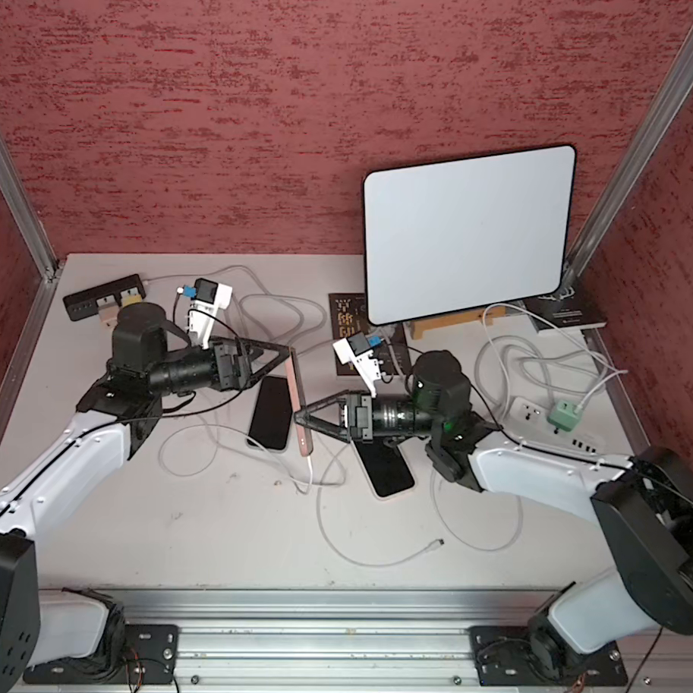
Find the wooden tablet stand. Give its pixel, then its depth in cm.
(417, 329), 108.1 cm
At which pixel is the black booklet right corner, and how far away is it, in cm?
(568, 309), 114.3 cm
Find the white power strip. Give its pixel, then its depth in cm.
(522, 416), 96.6 cm
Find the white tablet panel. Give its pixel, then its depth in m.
(500, 223), 1.043 m
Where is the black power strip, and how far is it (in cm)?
(83, 304), 111.5 cm
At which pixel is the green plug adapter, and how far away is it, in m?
(564, 415), 0.922 m
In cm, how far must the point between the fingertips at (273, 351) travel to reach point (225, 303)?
10.3
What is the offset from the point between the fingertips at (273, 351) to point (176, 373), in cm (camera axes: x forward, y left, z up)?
-8.3, 12.0, -2.1
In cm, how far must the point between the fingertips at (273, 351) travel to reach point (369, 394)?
15.1
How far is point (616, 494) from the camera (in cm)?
47.2
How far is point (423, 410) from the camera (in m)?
0.699
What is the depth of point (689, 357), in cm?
92.1
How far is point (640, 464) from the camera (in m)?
0.501
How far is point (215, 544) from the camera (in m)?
0.857
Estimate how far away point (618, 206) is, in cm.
111.1
